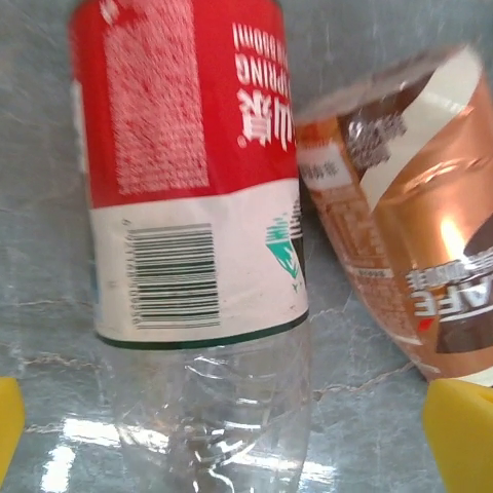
A tool is carried from the red-and-white-labelled bottle at pixel <191, 205> straight over to the brown-labelled bottle at pixel <427, 236>. Does it head left or right in the picture?
A) left B) right
Answer: B)
Could the gripper sweep through the whole right half of the photo and hit the brown-labelled bottle at pixel <427, 236>?
A) yes B) no
Answer: A)
